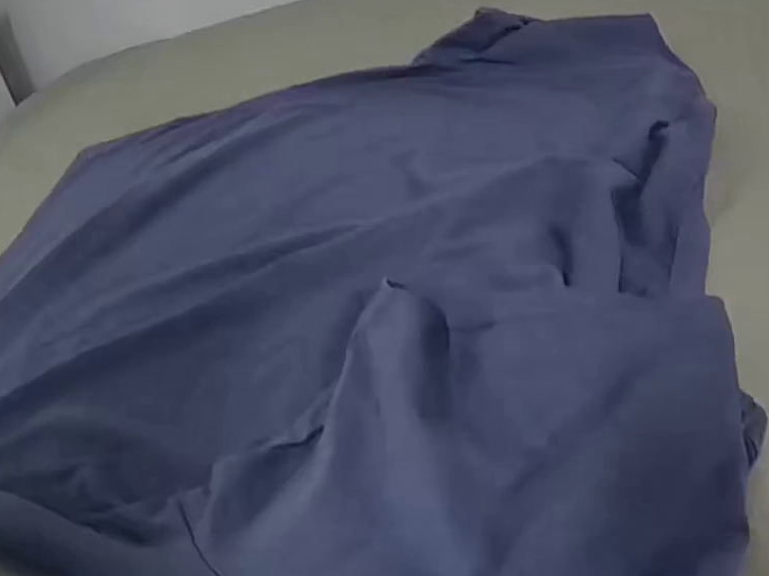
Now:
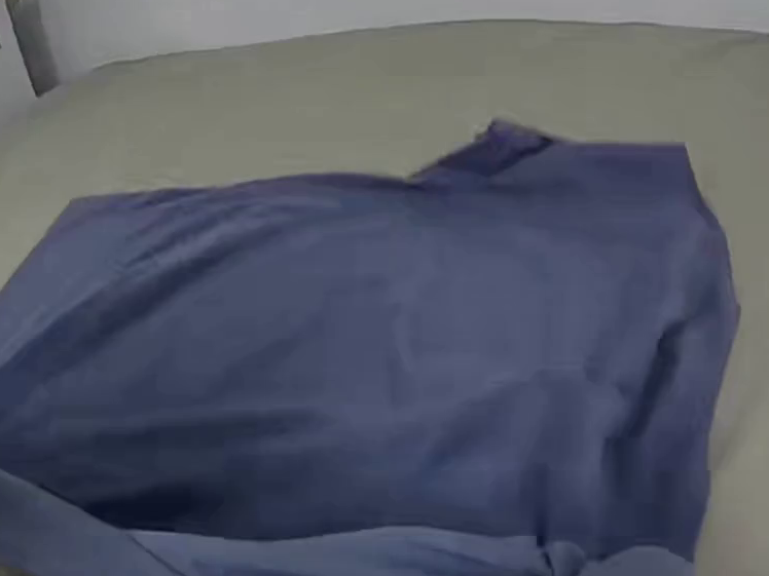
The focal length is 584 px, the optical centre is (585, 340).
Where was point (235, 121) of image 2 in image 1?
[226, 70]
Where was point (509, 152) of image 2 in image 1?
[497, 30]
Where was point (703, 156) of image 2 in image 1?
[669, 29]
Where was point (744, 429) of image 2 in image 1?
[735, 198]
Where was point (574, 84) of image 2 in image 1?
out of view
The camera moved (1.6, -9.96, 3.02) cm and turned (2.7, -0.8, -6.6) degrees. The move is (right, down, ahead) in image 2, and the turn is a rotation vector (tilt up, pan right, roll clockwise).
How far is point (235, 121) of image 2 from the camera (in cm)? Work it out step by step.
Same point in image 1: (226, 70)
Lens distortion: too large to triangulate
Depth by eye ≈ 59.9 cm
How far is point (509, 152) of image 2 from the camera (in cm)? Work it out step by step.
Same point in image 1: (497, 30)
Lens distortion: too large to triangulate
Depth by eye ≈ 41.5 cm
